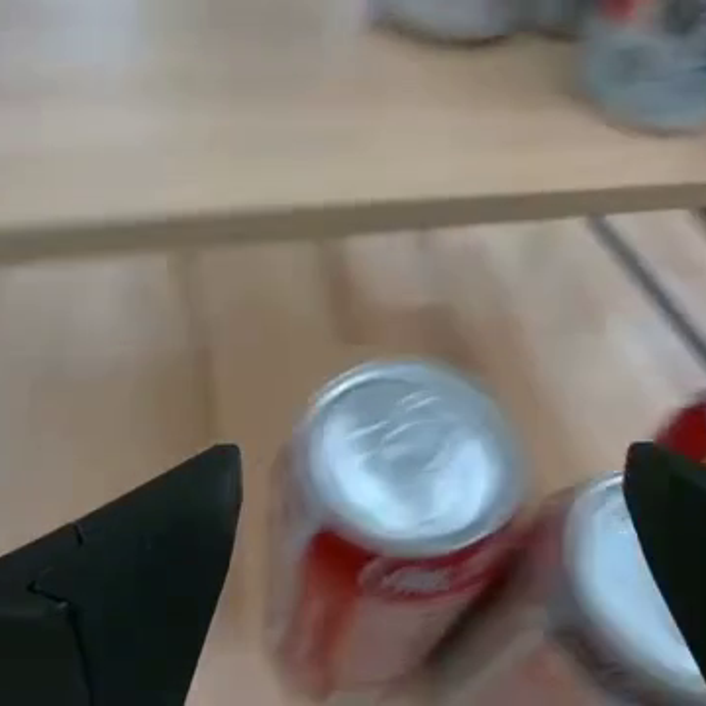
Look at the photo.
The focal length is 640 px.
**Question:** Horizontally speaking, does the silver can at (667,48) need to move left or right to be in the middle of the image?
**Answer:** left

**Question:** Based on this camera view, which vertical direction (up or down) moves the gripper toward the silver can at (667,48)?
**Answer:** up

